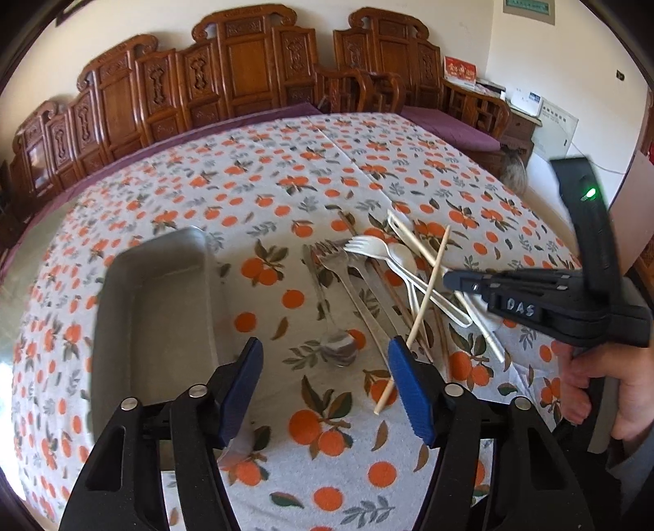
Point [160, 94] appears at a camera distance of seventy-seven centimetres.
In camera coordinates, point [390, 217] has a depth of twenty-nine centimetres.
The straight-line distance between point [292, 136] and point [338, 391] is fifty-one centimetres.
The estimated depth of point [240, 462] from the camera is fourteen centimetres.
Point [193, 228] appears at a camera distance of twenty-one centimetres.
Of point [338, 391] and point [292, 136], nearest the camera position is point [338, 391].
